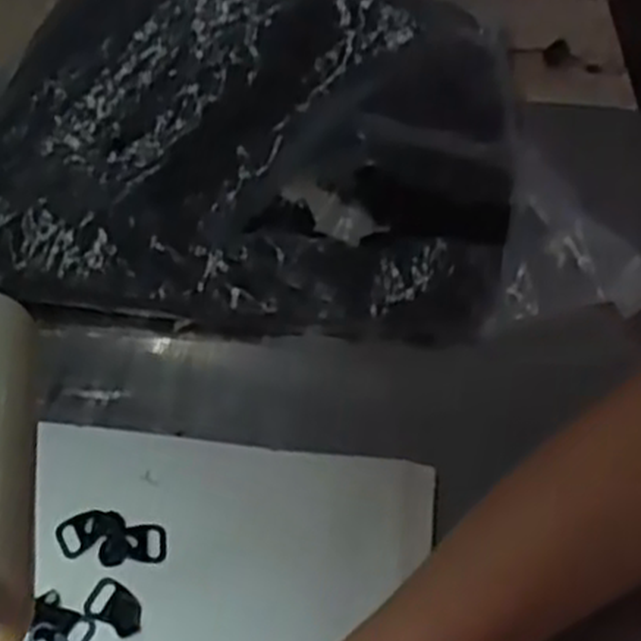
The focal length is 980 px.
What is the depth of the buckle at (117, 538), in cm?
38.0
